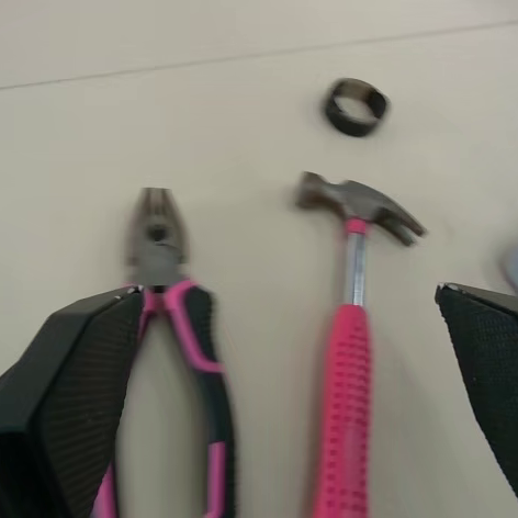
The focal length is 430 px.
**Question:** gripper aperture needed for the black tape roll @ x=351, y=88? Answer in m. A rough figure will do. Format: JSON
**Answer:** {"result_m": 0.04}

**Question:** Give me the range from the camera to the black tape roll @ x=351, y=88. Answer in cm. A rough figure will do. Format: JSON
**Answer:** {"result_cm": 30}

